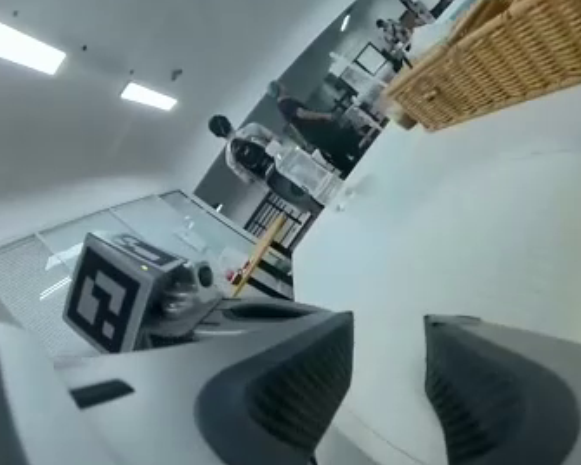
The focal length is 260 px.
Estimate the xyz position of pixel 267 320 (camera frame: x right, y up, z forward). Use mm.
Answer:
(-19, -65, 204)

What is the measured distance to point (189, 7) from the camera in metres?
3.069

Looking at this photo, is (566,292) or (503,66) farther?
(503,66)

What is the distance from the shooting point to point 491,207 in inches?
6.13

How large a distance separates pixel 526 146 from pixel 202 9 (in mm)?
4810

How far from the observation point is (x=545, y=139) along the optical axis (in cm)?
12.4

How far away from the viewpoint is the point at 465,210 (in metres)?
0.184

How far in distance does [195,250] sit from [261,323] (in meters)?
3.453

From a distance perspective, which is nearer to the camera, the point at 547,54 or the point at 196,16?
the point at 547,54

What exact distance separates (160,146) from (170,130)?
323 mm

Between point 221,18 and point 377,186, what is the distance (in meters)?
4.593

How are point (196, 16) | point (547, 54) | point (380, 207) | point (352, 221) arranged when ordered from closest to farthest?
point (547, 54), point (380, 207), point (352, 221), point (196, 16)

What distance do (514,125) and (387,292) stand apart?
20.4 cm

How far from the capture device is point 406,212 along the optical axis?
282 millimetres

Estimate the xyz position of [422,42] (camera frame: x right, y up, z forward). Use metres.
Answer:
(0.151, 0.242, 0.244)

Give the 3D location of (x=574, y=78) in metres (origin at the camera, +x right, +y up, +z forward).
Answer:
(0.219, 0.120, 0.099)

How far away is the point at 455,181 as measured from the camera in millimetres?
219

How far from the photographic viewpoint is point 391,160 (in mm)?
433

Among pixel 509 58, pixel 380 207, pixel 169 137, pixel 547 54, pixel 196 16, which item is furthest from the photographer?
pixel 169 137

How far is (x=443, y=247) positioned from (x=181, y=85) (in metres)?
4.794

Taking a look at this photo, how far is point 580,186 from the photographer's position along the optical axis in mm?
87

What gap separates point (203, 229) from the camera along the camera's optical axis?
4.050 m

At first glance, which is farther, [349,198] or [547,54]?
[349,198]
